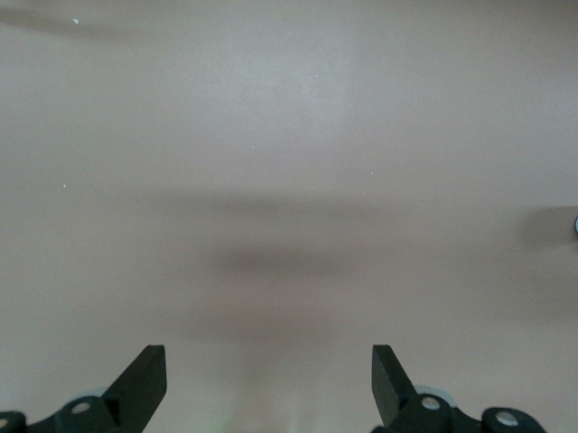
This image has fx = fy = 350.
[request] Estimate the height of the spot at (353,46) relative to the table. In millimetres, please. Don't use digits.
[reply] zero millimetres
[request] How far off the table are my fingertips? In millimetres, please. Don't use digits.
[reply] four hundred twenty-seven millimetres
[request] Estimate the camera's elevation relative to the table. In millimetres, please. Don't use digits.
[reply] five hundred sixty-nine millimetres
